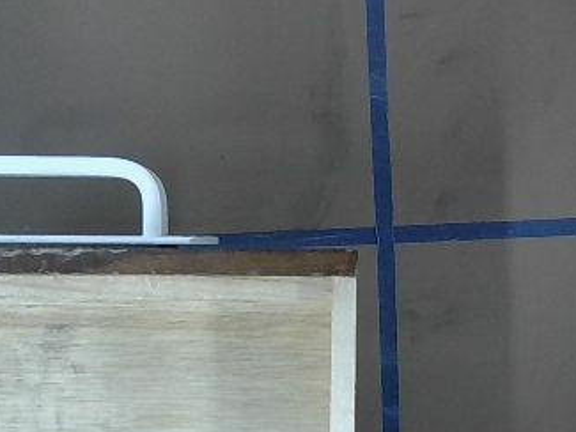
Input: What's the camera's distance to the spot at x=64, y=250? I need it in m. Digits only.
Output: 0.299
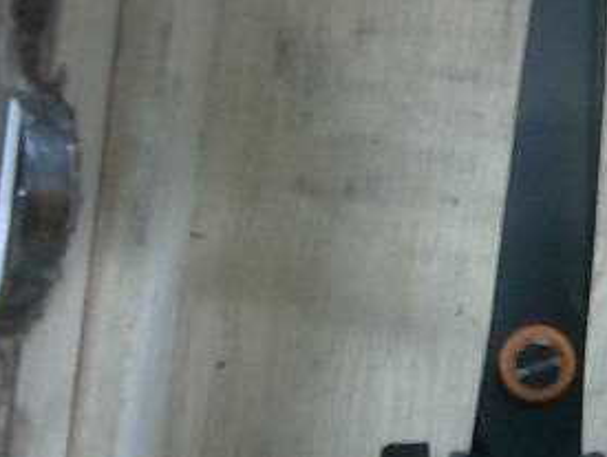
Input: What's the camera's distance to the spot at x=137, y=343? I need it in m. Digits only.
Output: 0.212
